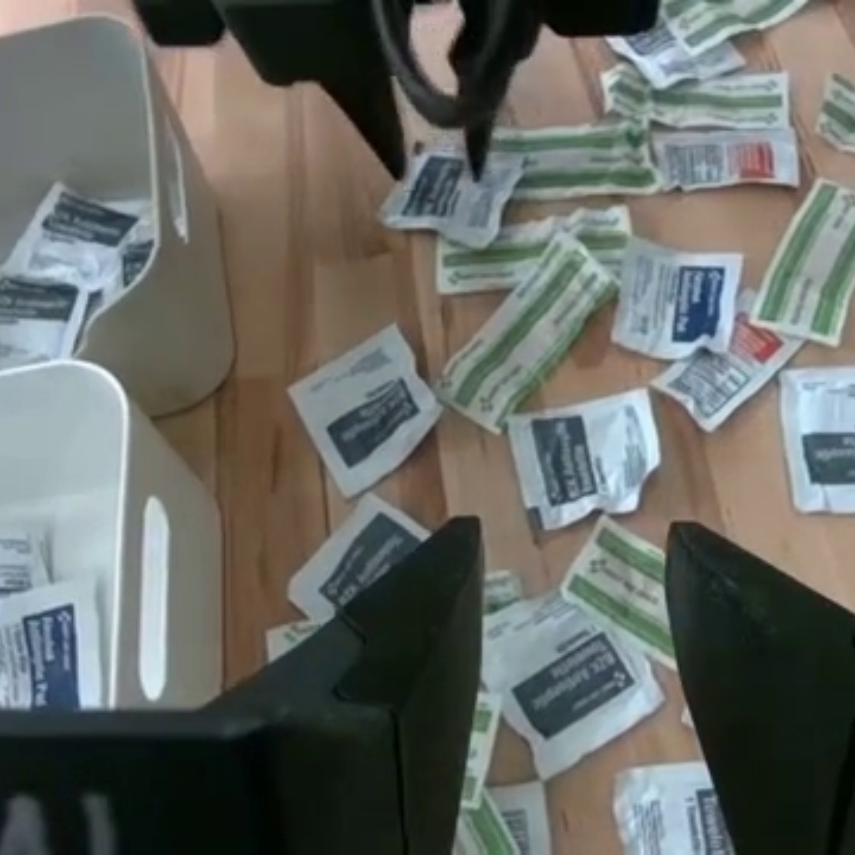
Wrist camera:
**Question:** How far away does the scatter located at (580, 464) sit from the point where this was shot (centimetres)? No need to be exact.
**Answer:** Depth: 28 cm.

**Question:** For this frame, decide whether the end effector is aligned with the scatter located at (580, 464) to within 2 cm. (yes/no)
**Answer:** no

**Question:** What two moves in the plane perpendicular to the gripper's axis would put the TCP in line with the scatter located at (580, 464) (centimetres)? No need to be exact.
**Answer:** Shift 1 cm to the right and 5 cm down.

